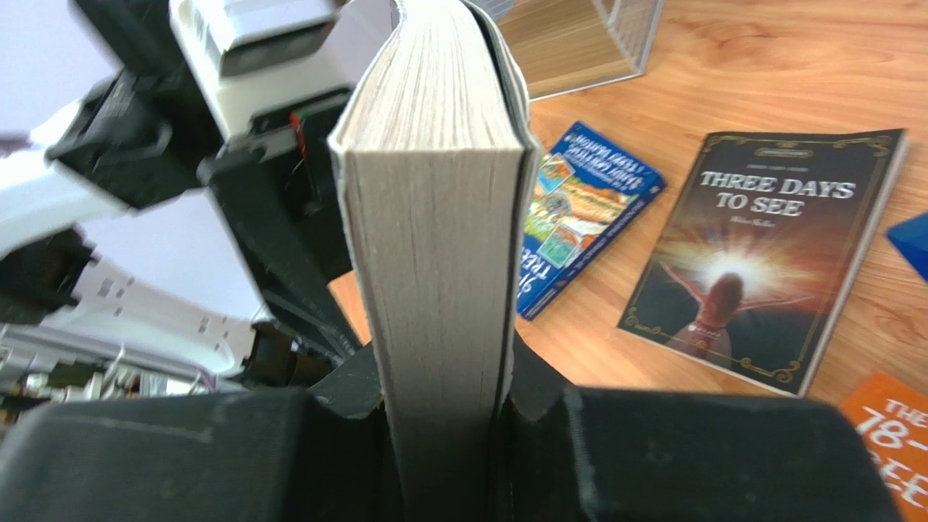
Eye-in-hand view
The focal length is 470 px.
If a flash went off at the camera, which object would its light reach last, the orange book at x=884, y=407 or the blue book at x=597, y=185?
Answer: the blue book
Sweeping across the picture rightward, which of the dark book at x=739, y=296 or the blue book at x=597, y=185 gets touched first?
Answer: the blue book
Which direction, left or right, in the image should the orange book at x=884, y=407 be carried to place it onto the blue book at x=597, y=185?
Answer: left
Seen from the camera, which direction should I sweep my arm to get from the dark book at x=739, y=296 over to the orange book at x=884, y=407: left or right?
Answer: right
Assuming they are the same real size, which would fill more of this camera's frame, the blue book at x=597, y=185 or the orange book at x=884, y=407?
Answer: the orange book
